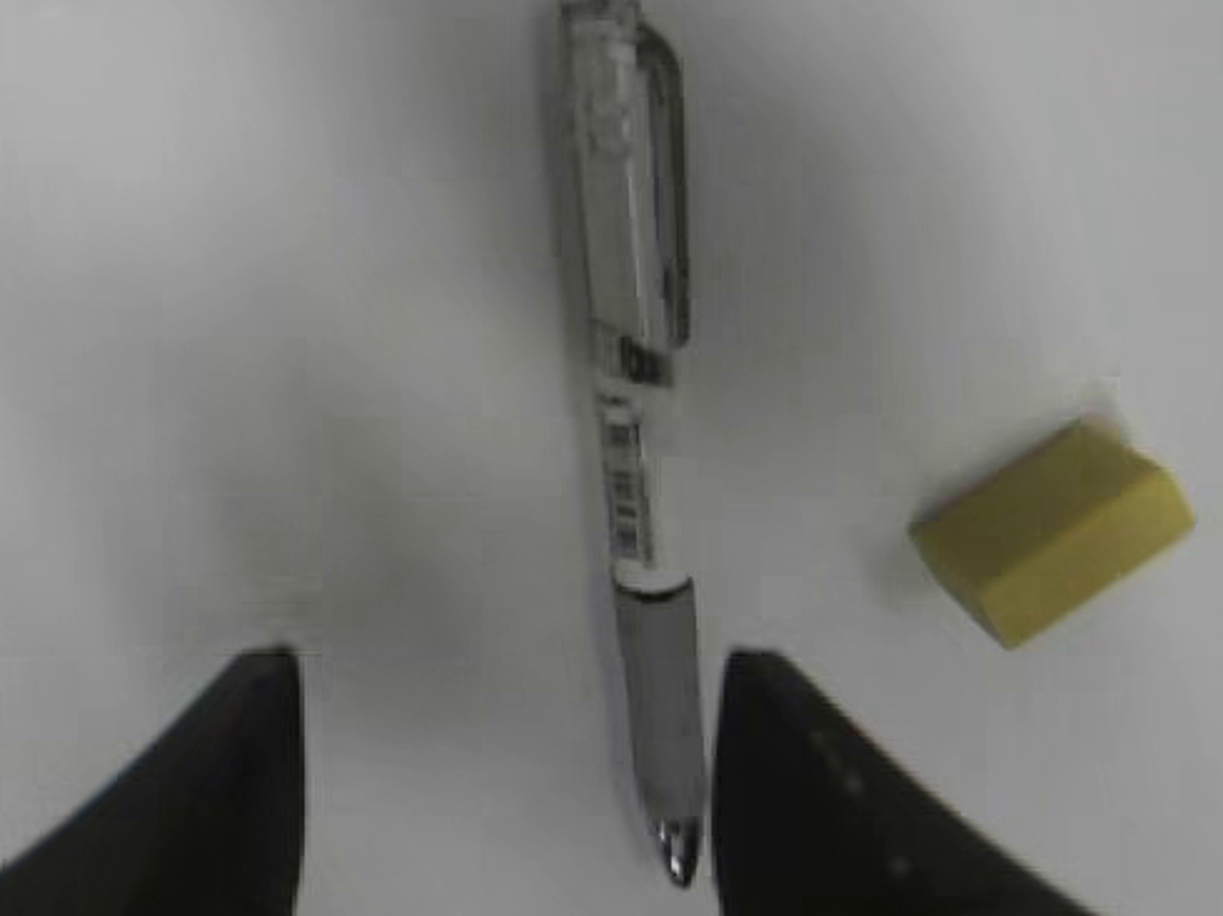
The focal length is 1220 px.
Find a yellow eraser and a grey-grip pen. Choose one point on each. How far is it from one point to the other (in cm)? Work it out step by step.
Yellow eraser: pixel (1054, 527), depth ~ 18.0 cm
Grey-grip pen: pixel (637, 393), depth ~ 17.6 cm
Gap across the image ~ 6.4 cm
Depth gap = 18.0 - 17.6 = 0.4 cm
Straight-line distance = sqrt(gap across the image**2 + depth gap**2) = sqrt(6.4**2 + 0.4**2) = 6.4 cm
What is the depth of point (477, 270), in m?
0.17
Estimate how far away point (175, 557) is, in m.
0.18
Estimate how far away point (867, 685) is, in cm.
20.4
